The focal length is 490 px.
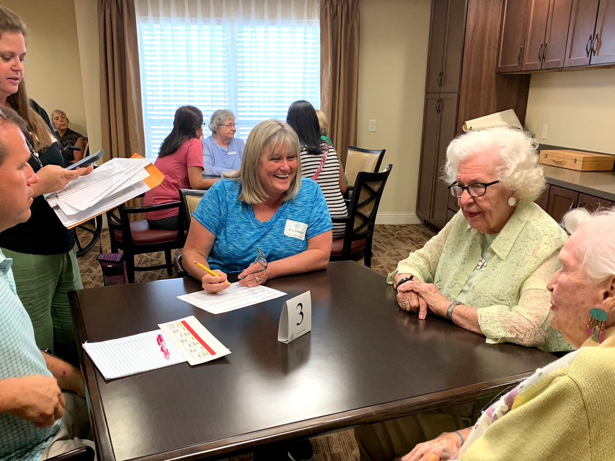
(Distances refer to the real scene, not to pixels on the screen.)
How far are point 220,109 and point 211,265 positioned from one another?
329 centimetres

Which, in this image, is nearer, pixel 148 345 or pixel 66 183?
pixel 148 345

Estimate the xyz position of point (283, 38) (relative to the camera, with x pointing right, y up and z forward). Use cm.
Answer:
(-26, 213, 539)

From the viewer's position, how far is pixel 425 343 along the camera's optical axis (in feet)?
4.55

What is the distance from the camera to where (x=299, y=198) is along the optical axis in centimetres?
210

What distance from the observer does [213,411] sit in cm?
104

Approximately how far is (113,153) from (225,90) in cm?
142

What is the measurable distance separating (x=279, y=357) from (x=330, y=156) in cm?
241

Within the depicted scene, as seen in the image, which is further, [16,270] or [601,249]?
[16,270]

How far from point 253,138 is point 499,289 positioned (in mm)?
1134

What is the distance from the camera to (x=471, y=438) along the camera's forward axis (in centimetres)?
111

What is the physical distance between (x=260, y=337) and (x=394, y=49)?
4.97 m

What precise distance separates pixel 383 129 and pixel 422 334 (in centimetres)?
464

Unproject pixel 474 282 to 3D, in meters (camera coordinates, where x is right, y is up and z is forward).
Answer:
(0.55, -0.17, 1.64)

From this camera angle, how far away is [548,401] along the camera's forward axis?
83 centimetres

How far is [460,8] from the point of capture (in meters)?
4.81

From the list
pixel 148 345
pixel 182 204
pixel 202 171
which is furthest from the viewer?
pixel 202 171

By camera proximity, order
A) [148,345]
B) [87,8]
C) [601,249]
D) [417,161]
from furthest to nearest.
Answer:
[417,161]
[87,8]
[148,345]
[601,249]

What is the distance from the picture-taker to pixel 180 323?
1439 millimetres

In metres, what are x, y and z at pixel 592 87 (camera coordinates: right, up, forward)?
(2.27, 1.14, 4.01)

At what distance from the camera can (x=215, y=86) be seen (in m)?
5.43

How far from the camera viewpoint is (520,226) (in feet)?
5.17

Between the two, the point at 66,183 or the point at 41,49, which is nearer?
the point at 66,183
